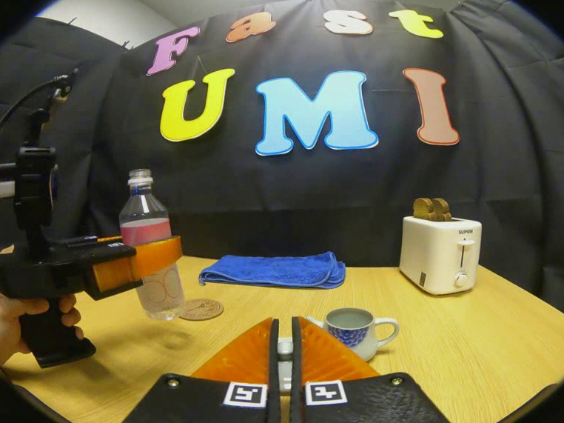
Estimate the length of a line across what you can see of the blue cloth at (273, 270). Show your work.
Real span ≈ 35.2 cm
Opposite edges: (203, 270), (345, 270)
Span in pixels = 345 - 203 = 142 px
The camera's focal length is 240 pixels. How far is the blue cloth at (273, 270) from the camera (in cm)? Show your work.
Distance = focal length · real span / span in pixels = 240 · 35.2 / 142 = 59.5 cm
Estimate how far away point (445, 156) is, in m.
0.559
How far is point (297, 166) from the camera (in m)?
0.651
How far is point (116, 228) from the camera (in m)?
0.771
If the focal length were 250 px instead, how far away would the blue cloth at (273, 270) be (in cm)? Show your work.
Distance = focal length · real span / span in pixels = 250 · 35.2 / 142 = 62.0 cm
